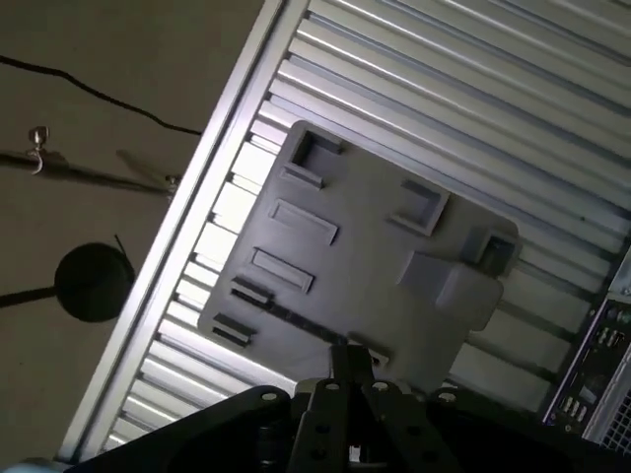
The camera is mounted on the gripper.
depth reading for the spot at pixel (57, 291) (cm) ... 114.6
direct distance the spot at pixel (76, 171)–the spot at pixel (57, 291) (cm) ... 83.7
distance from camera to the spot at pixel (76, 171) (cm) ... 49.1
